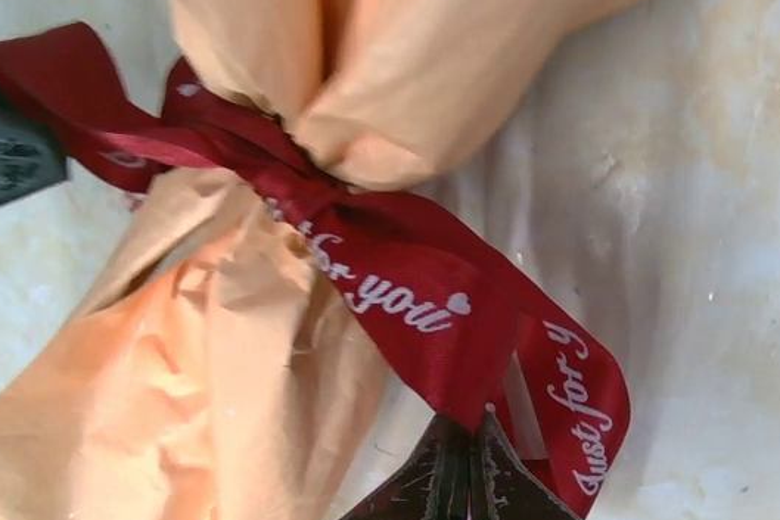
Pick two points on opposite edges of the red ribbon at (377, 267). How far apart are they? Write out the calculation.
Physical size ≈ 16.1 cm
Endpoints: (44, 33), (622, 439)
Size in pixels = sqrt((622 - 44)^2 + (439 - 33)^2) = 706 px
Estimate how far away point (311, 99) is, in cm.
12.1
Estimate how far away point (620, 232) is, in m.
0.168
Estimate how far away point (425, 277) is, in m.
0.129
